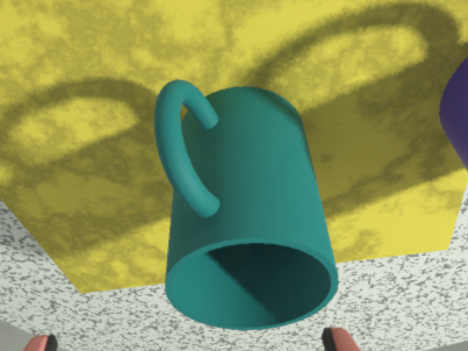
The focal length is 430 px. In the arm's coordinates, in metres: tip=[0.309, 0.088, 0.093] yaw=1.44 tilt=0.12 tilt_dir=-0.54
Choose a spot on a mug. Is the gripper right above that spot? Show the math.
Mug: at (244, 207)
Where the gripper would land: (196, 198)
Gap right in the picture: about 0.018 m
Gap up in the picture: about -0.007 m
Picture right, in the arm's axes = (cos(yaw), sin(yaw)) = (cos(1.44), sin(1.44)) = (0.130, 0.991)
Picture up, in the arm's axes = (-sin(yaw), cos(yaw)) = (-0.991, 0.130)
Move = gap right * picture right + gap up * picture up = 0.018 * (0.130, 0.991) + (-0.007) * (-0.991, 0.130) = (0.009, 0.017) m
Goal = tip + move = (0.309, 0.088) + (0.009, 0.017) = (0.318, 0.105) m
Distance to move = sqrt(0.009^2 + 0.017^2) = 0.019 m
Lined up (within 0.02 m)? 0.019 < 0.02, so yes
